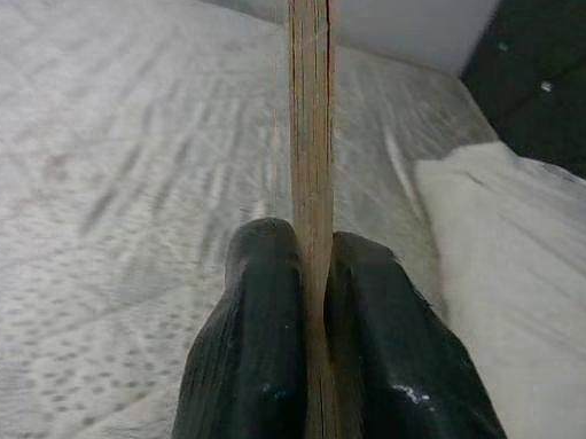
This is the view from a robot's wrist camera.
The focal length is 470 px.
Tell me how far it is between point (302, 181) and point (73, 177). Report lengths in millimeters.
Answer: 606 mm.
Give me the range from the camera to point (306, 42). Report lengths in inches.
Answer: 3.5 in.
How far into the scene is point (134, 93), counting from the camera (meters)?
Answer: 0.819 m.
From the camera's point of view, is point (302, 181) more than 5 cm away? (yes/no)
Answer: Yes.
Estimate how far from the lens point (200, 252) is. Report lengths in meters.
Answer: 0.580 m.
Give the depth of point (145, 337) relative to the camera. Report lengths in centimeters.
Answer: 47.1 cm.
